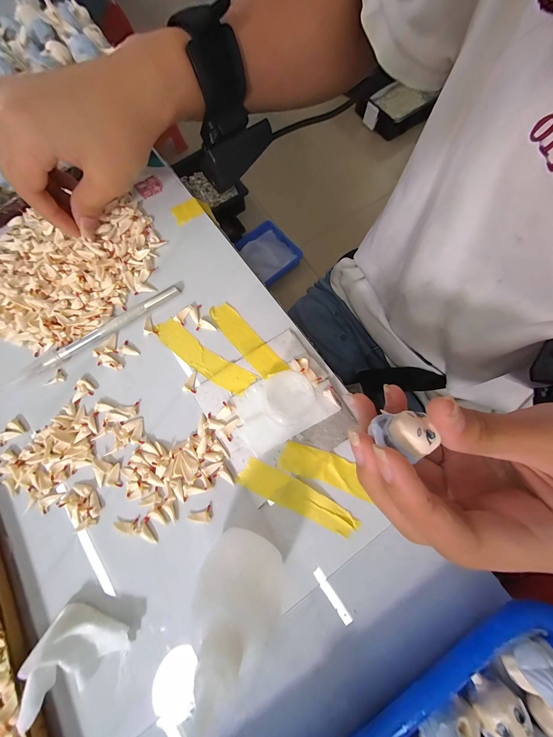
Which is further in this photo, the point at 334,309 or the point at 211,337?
the point at 334,309

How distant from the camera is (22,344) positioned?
0.196 meters

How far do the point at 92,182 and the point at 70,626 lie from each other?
285mm

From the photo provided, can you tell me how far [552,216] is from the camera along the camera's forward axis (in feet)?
0.452

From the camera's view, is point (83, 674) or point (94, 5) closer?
point (83, 674)

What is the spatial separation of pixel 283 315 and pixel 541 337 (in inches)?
7.28

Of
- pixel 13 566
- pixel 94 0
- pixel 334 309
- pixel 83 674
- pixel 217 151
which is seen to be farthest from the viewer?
pixel 94 0

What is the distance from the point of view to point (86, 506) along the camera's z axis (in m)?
0.164

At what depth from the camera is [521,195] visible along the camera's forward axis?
5.62 inches

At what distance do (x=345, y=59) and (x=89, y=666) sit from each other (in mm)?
481

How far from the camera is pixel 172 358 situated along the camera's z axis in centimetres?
19.3

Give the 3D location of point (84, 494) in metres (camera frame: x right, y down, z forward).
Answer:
(-0.133, 0.088, 0.166)

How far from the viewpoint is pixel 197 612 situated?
10.3 centimetres

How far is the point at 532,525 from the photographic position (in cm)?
8.9

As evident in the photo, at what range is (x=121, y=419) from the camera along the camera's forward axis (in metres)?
0.180

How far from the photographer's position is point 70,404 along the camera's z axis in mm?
182

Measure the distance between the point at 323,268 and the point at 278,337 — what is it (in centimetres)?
97.5

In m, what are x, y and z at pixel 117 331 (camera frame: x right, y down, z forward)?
(-0.130, -0.031, 0.196)

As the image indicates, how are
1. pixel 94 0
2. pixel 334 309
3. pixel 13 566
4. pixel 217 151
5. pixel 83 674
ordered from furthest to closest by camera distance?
1. pixel 94 0
2. pixel 334 309
3. pixel 217 151
4. pixel 13 566
5. pixel 83 674

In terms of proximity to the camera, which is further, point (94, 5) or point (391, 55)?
point (94, 5)

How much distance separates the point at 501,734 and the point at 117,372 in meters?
0.294

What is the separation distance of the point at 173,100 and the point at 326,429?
25.5 centimetres

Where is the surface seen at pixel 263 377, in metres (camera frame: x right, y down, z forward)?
(-0.010, 0.007, 0.178)
